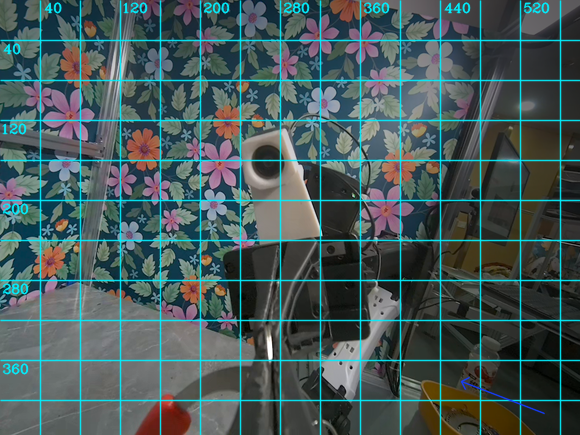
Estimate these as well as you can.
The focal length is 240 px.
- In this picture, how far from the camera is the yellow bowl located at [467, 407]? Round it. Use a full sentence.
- The yellow bowl located at [467, 407] has a depth from the camera of 26 in.
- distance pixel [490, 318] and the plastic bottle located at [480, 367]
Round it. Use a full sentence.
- In the real scene, pixel [490, 318] and the plastic bottle located at [480, 367] are separated by 7 in, point to point.
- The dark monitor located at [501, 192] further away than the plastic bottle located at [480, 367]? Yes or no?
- No
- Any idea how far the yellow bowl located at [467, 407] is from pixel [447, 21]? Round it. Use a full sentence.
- The yellow bowl located at [467, 407] and pixel [447, 21] sit about 36 in from each other.
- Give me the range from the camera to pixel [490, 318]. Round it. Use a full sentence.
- Seen from the camera, pixel [490, 318] lies at a depth of 25 in.
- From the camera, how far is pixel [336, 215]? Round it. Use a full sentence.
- From the look of it, pixel [336, 215] is 10 in from the camera.
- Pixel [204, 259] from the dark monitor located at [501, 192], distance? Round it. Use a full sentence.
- The straight-line distance between pixel [204, 259] and the dark monitor located at [501, 192] is 31 in.
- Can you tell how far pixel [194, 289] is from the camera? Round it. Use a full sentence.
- The camera is separated from pixel [194, 289] by 30 in.
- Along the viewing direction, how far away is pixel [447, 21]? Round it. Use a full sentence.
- The camera's distance to pixel [447, 21] comes out to 25 in.
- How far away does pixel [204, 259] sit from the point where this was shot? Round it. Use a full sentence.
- Pixel [204, 259] sits 30 in from the camera.
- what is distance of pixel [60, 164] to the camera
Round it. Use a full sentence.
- The camera depth at pixel [60, 164] is 24 in.
